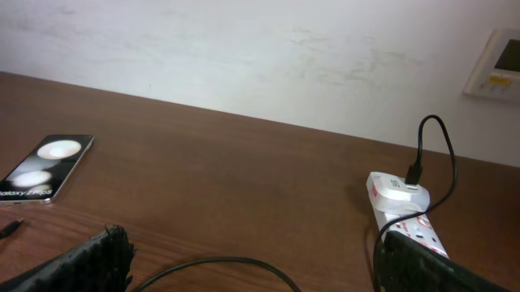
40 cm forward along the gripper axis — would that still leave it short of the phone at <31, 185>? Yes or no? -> no
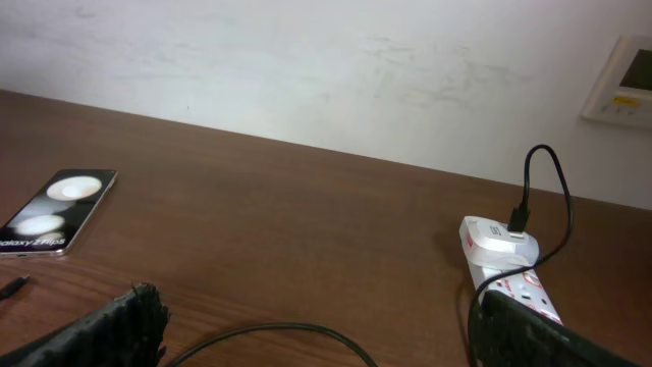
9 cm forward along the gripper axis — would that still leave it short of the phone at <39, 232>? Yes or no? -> yes
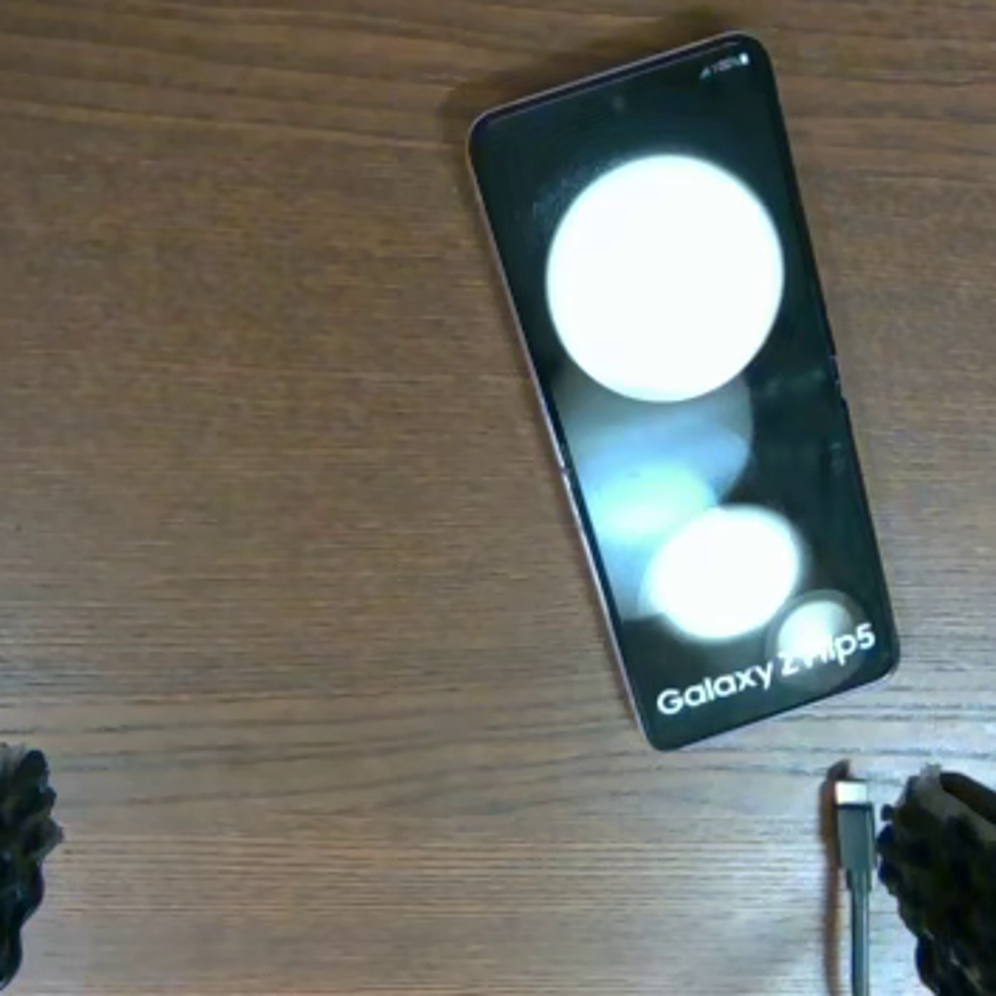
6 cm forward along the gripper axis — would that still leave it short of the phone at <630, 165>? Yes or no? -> yes
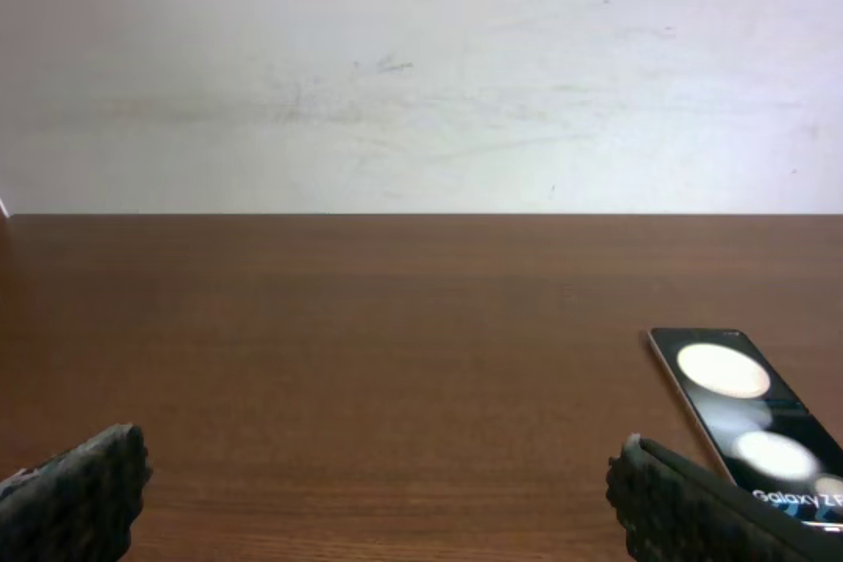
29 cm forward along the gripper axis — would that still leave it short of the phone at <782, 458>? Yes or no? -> no
